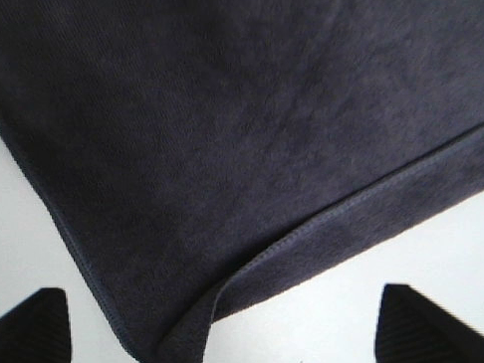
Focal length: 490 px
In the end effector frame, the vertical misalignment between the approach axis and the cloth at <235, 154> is 6 mm up.
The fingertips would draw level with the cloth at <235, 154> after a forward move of 125 mm.
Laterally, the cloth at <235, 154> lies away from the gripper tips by 8 mm right.
